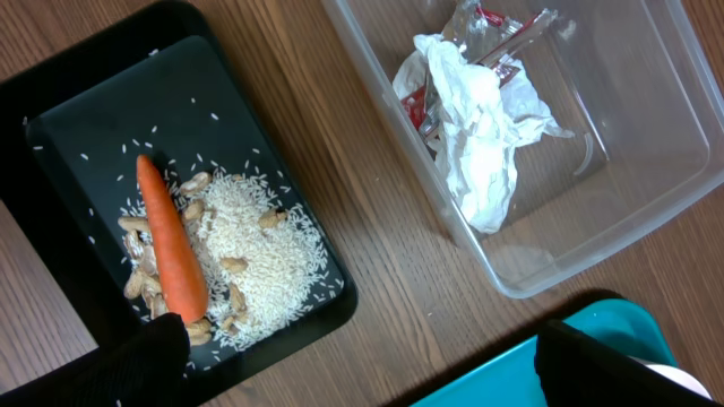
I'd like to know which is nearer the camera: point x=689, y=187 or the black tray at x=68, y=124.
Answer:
point x=689, y=187
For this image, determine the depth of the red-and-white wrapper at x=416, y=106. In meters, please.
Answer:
0.289m
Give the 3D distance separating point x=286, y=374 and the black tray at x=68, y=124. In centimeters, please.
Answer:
27.3cm
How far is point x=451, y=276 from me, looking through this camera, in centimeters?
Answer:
32.5cm
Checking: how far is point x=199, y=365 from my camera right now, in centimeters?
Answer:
31.1cm
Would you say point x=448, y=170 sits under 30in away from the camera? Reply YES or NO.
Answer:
YES
